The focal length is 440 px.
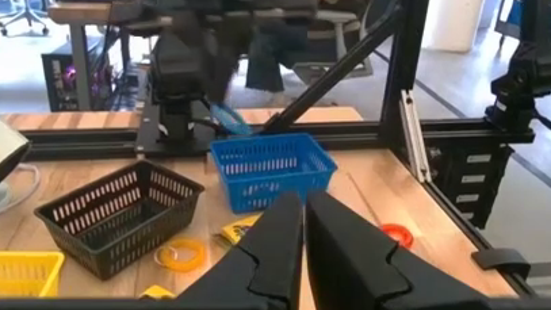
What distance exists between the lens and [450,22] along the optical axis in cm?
391.8

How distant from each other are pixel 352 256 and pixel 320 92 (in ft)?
2.08

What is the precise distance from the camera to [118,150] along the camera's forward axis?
680 mm

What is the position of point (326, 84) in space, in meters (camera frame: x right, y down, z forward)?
(0.081, -0.112, 0.690)

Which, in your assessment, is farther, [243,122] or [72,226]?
[243,122]

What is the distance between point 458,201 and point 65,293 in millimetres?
680

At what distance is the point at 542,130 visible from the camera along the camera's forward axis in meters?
2.98

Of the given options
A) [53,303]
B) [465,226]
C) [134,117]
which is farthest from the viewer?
[134,117]

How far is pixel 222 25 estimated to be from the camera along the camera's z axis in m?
0.37

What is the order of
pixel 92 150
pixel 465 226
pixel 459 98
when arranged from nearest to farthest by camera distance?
pixel 465 226 → pixel 92 150 → pixel 459 98

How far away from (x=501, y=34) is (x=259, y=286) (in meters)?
4.75

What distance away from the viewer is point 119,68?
107.69 inches

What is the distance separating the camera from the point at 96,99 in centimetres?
210.7

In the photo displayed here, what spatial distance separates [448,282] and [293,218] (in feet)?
0.11

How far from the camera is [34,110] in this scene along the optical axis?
9.163 feet

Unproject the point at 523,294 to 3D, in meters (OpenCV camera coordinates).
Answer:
(0.263, 0.148, 0.475)

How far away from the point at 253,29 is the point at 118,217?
31.0 centimetres

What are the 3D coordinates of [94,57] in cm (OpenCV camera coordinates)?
(-87.3, -46.9, 206.2)

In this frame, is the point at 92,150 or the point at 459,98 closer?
the point at 92,150

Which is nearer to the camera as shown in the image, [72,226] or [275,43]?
[72,226]

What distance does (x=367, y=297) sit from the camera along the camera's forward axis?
0.06 metres

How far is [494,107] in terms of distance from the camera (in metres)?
0.82

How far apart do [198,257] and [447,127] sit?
0.53m
